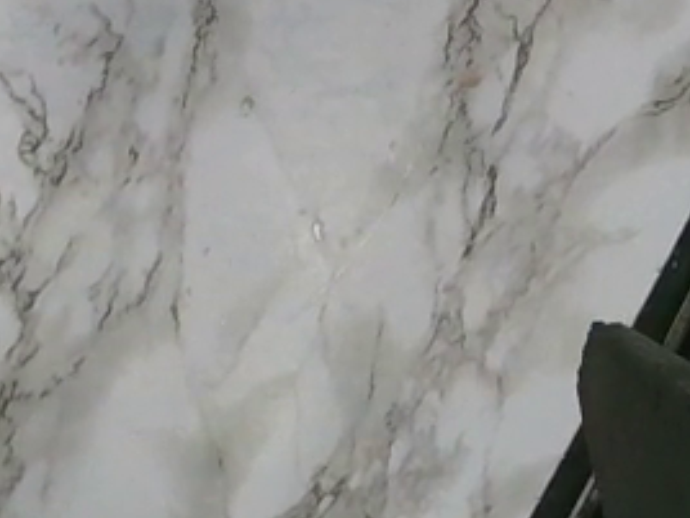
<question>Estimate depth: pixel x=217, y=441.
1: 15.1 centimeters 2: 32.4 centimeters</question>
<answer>2</answer>
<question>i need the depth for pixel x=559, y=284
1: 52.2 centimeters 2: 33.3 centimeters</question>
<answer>2</answer>
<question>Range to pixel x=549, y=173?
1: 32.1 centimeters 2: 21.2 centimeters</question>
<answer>1</answer>
